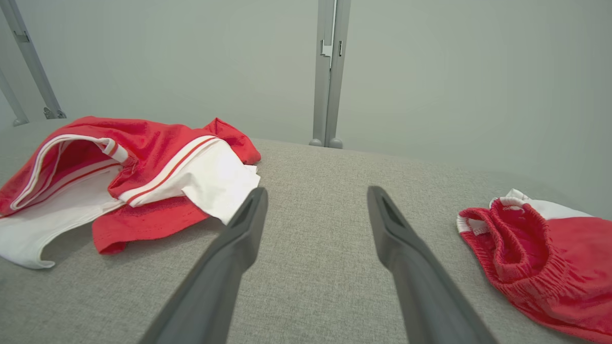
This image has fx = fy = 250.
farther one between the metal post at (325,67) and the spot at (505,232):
metal post at (325,67)
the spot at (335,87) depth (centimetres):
64.9
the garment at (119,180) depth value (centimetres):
22.8
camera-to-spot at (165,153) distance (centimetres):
25.8
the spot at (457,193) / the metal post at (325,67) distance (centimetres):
44.5
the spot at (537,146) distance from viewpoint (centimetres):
62.2
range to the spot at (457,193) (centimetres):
31.6
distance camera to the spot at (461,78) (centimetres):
58.1
